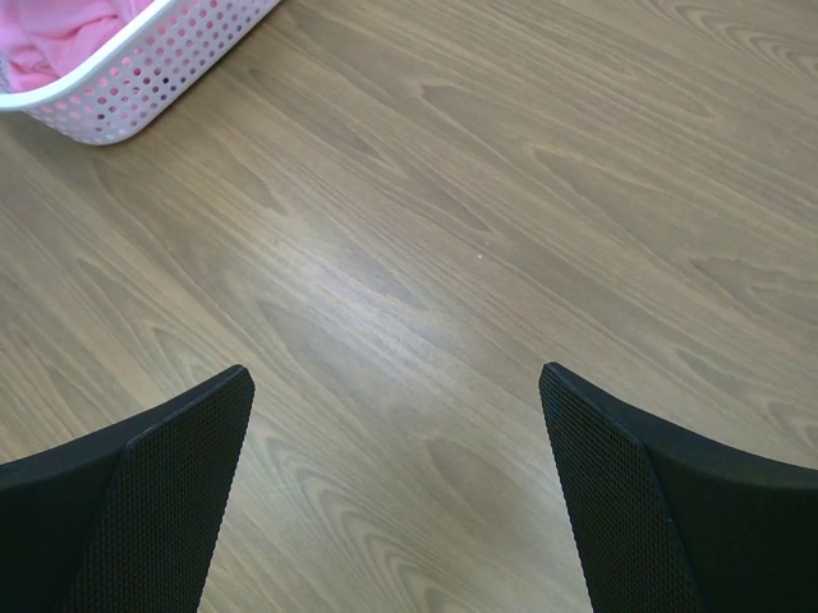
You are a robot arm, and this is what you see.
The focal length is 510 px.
Operator: If the basket at (x=157, y=56) were knocked straight sideways toward the closer of the photo's left and right edges, which edge would it head for, right or left?
A: right
B: left
Robot: B
Operator: Suppose the basket at (x=157, y=56) gets nudged to the right in the picture; would it end up more centred?
A: yes
B: no
Robot: A
